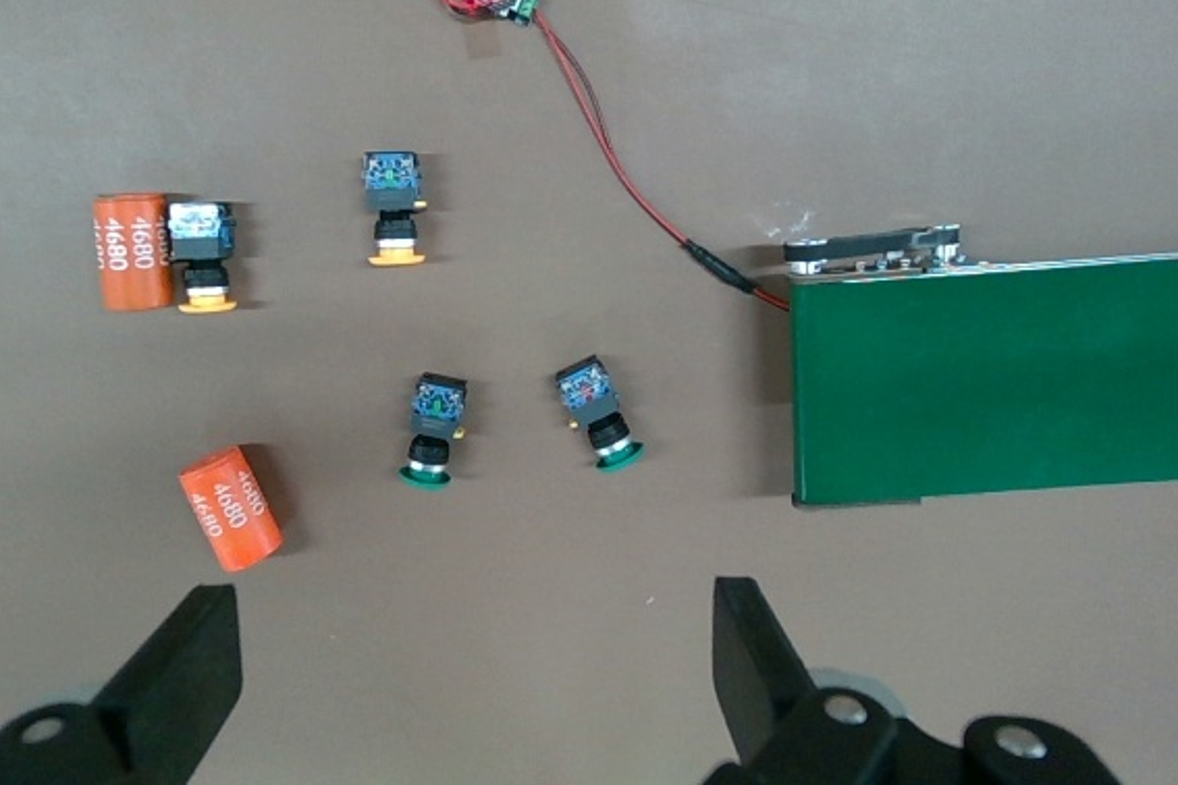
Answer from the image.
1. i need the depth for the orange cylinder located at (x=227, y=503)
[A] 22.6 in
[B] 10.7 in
[A] 22.6 in
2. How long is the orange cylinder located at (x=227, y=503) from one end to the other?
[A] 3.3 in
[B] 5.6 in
[A] 3.3 in
